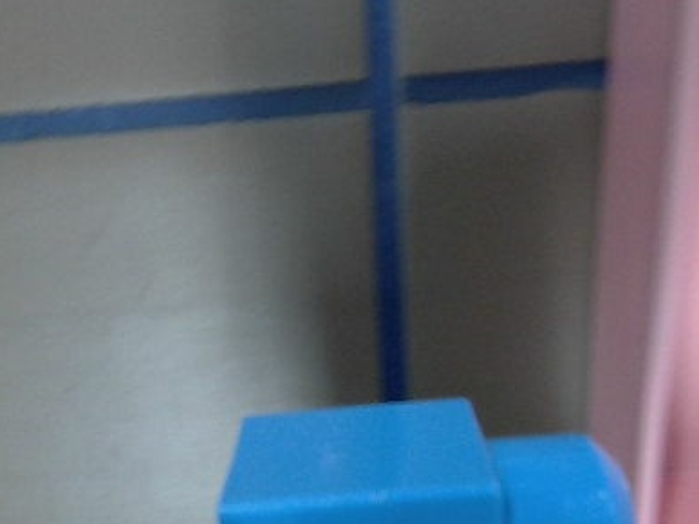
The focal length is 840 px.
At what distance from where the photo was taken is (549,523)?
0.394 feet

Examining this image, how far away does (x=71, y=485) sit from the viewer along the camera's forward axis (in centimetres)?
32.7

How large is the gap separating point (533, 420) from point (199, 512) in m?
0.14

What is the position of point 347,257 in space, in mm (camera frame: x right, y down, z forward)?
(-1, -2, 309)

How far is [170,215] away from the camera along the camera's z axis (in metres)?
0.31

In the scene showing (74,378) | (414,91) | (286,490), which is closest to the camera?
(286,490)

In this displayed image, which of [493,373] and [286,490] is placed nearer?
[286,490]

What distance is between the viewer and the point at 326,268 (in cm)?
31.0

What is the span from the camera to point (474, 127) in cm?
29.8

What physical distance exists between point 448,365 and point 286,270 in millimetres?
71

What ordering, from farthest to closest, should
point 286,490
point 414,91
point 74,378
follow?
point 74,378
point 414,91
point 286,490

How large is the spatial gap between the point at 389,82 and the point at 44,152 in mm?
128

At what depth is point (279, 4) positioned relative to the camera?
297 mm

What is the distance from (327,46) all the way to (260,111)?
3.3 centimetres

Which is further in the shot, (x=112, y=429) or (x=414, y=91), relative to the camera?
(x=112, y=429)

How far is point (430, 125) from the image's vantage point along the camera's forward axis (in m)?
0.30

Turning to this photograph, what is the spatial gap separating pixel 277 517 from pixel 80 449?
0.776ft

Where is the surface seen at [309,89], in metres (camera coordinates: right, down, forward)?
(-0.014, -0.061, 0.300)

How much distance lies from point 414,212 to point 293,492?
0.20 metres

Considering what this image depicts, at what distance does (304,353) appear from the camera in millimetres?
315

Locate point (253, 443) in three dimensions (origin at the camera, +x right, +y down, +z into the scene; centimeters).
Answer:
(-1.5, 2.8, 13.0)

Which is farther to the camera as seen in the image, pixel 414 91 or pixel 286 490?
pixel 414 91

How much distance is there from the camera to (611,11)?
0.946 ft
